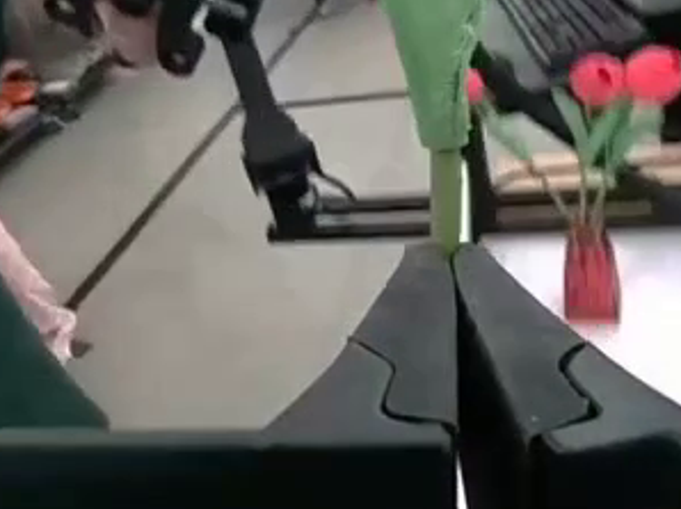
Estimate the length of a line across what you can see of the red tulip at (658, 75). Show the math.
Real size: about 4.0 cm
Edges: (658, 46), (658, 103)
Apparent size = 103 - 46 = 57 px
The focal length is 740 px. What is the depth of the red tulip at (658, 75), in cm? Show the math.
Depth = focal length * real size / apparent size = 740 * 4.0 / 57 = 51.9 cm
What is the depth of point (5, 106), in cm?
391.9
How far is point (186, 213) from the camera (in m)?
2.958
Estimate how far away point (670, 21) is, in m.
1.060
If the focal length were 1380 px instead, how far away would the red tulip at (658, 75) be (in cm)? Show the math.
Depth = focal length * real size / apparent size = 1380 * 4.0 / 57 = 96.8 cm
